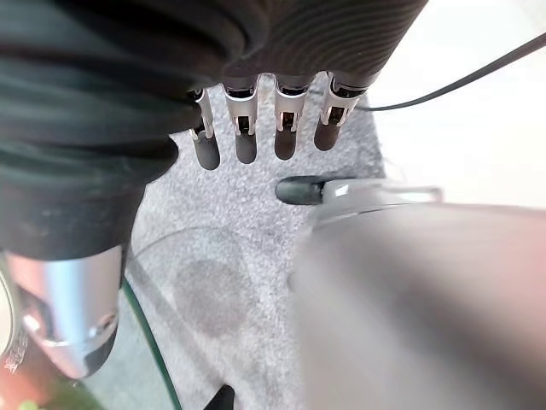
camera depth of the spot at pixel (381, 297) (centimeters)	15.1
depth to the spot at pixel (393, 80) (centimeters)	58.2
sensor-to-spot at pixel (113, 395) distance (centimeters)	86.0
